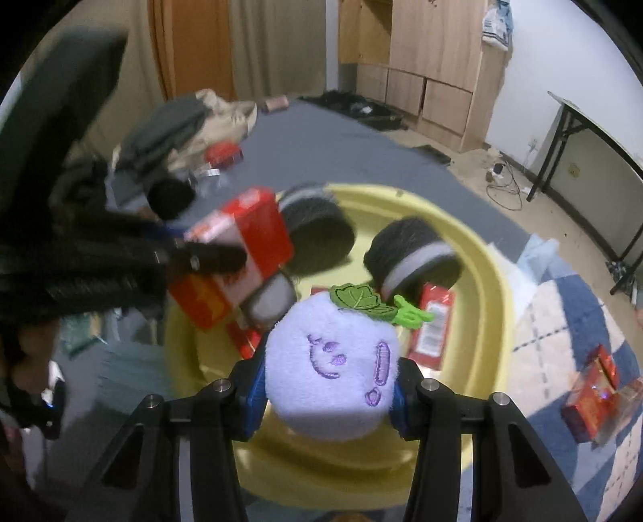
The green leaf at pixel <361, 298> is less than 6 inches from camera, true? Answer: yes
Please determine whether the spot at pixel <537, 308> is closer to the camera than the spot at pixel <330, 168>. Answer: yes
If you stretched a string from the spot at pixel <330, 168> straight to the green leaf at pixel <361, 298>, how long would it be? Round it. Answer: 12 inches
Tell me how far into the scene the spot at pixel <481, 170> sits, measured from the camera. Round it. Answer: 53 inches
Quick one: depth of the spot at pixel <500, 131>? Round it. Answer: 54 inches
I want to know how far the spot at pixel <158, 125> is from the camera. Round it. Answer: 14 inches
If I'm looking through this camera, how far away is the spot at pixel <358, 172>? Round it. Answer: 14 inches
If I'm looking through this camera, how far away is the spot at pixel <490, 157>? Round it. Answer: 56 inches
